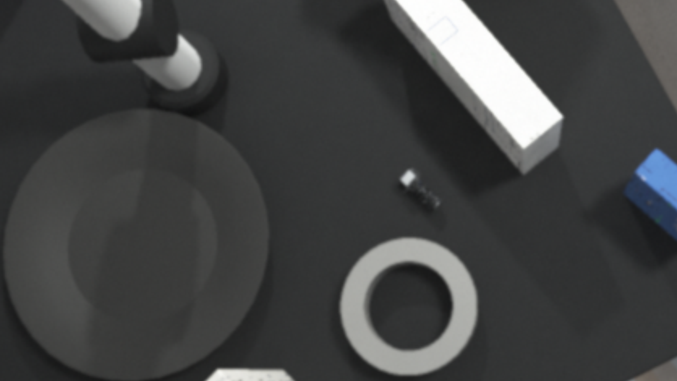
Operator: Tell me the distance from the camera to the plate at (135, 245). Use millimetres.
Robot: ~841 millimeters
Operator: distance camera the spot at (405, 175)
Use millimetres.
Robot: ~789 millimeters
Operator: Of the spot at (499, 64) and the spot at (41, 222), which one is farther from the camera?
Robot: The spot at (41, 222)
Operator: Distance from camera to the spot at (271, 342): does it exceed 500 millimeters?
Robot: Yes
